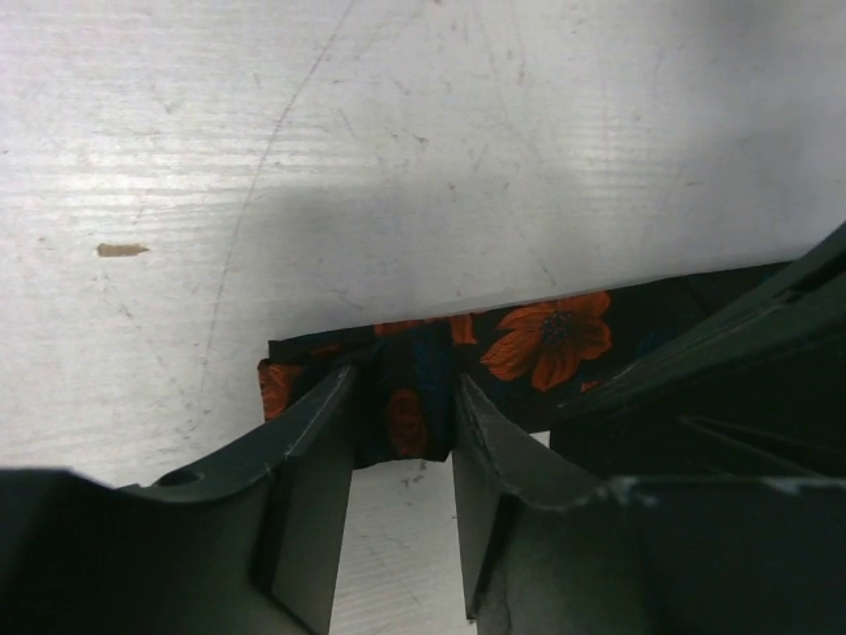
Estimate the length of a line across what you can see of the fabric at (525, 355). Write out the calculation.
Physical size ≈ 4.1 cm
Edge pixels: (518, 306), (537, 428)
Size in pixels = √((537 − 518)² + (428 − 306)²) = 123 px
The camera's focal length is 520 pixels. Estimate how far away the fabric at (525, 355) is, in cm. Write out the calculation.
Distance = focal length × physical size / size in pixels = 520 × 4.1 / 123 = 17.3 cm
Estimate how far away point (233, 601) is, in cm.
6.5
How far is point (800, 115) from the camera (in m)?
0.191
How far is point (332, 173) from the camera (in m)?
0.152
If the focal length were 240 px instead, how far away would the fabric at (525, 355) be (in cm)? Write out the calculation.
Distance = focal length × physical size / size in pixels = 240 × 4.1 / 123 = 8.0 cm
